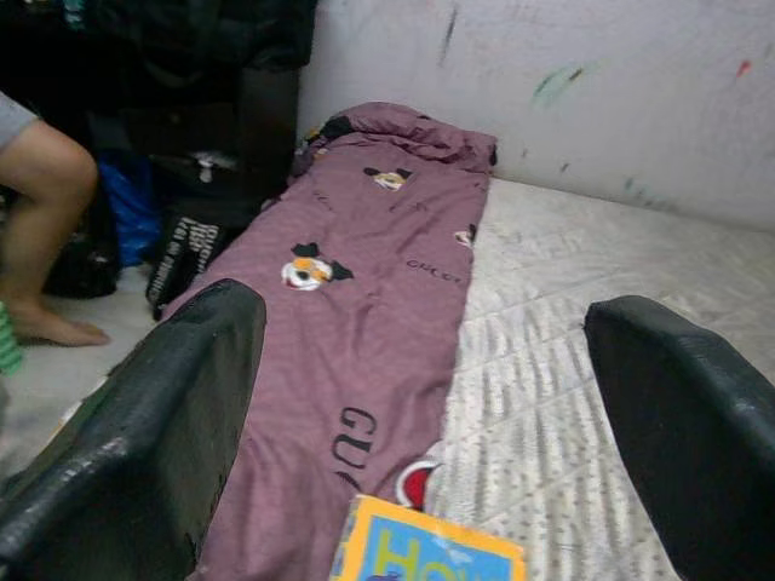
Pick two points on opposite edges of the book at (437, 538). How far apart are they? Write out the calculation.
Actual size ~ 15.0 cm
Edge pixels: (342, 538), (501, 538)
Apparent size = 501 - 342 = 159 px
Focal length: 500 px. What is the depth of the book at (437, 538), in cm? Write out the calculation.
Depth = focal length * actual size / apparent size = 500 * 15.0 / 159 = 47.2 cm
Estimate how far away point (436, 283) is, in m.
0.834
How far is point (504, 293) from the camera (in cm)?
87.6
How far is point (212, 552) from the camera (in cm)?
35.1
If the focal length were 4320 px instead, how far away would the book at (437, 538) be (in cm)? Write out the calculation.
Depth = focal length * actual size / apparent size = 4320 * 15.0 / 159 = 407.5 cm
